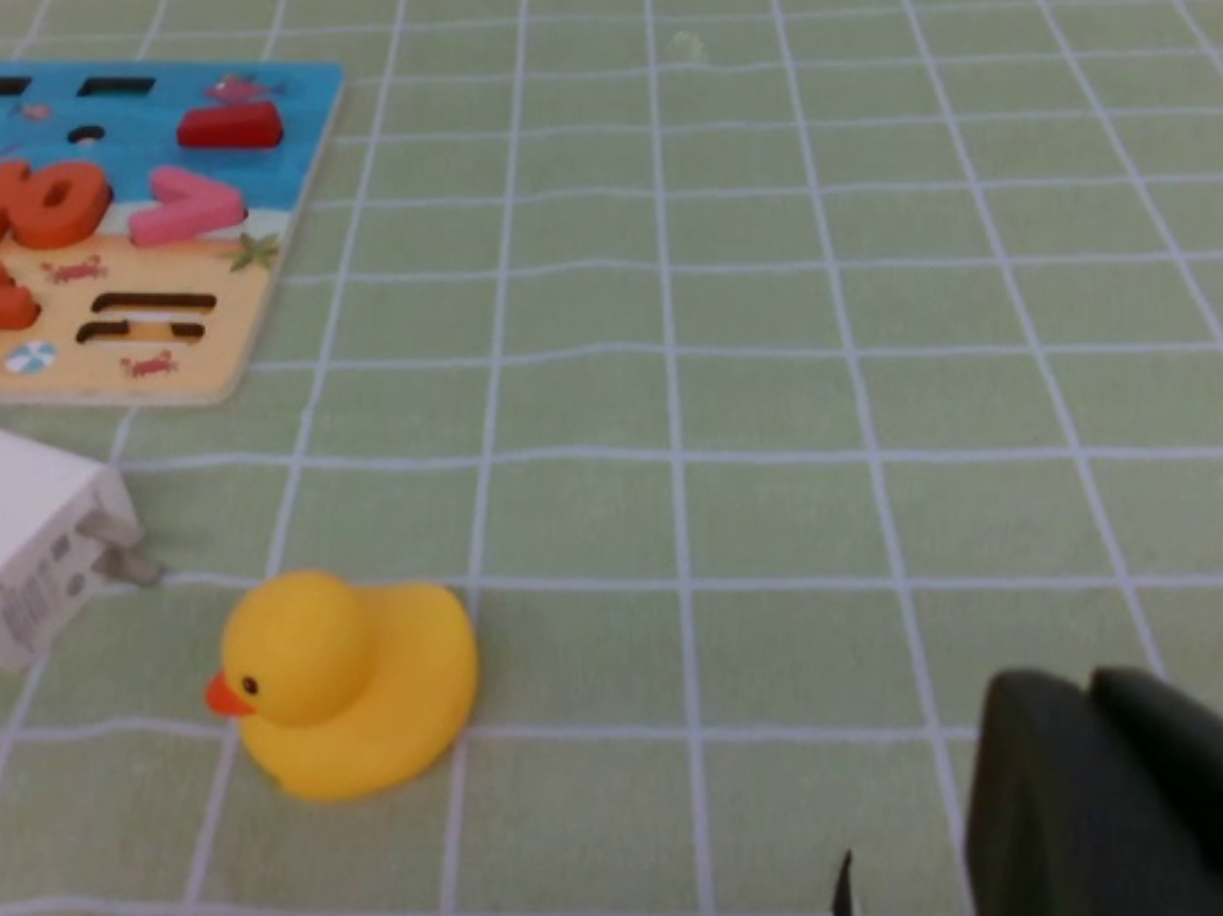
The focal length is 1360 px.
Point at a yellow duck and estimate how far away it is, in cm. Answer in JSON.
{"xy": [348, 680], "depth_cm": 27.4}
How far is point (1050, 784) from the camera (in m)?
0.092
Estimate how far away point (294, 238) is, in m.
0.423
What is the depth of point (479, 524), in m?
0.338
